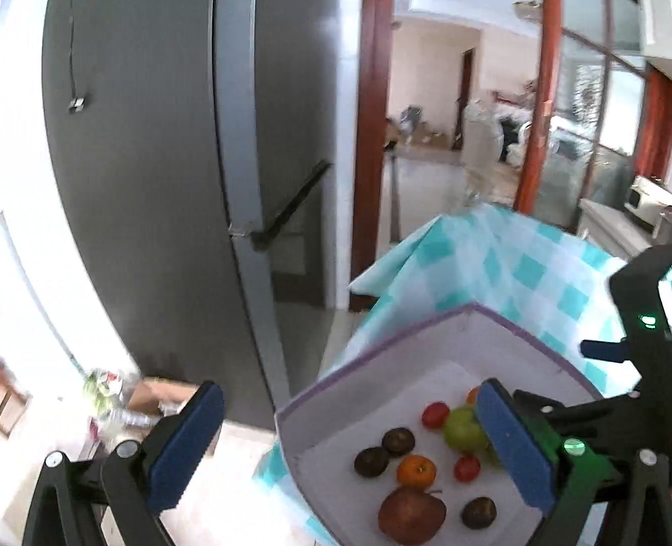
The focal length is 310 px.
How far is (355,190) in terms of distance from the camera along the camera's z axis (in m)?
1.257

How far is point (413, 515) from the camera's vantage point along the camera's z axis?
21.6 cm

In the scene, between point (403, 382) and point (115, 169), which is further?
point (115, 169)

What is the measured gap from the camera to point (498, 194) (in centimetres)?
198.8

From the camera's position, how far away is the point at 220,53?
0.359 metres

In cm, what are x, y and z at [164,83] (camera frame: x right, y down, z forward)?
(-29.0, -32.4, 38.6)

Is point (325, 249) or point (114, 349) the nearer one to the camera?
point (114, 349)

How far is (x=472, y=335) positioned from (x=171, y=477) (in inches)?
16.55

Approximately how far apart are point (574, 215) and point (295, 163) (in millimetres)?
1337

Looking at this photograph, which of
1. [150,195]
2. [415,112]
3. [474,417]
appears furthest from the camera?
[415,112]

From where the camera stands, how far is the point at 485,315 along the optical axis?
1.240ft

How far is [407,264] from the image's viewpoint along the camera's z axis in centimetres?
38.9

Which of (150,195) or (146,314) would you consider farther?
(146,314)

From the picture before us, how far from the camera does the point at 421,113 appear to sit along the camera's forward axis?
4.323 metres

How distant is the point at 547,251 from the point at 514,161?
2205 millimetres

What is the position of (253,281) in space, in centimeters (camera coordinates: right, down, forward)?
(-16.8, 1.6, 61.1)

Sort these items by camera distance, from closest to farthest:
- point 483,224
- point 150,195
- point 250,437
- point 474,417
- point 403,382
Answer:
point 474,417 → point 403,382 → point 483,224 → point 150,195 → point 250,437

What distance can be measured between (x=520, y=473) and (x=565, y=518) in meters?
0.029

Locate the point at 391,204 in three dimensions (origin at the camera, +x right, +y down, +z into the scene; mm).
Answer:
(554, -694, 3013)

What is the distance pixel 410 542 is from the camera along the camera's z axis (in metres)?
0.206

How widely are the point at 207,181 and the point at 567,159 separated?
181.7 cm

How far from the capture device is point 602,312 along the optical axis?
430mm

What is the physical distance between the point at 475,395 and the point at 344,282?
119.1 cm
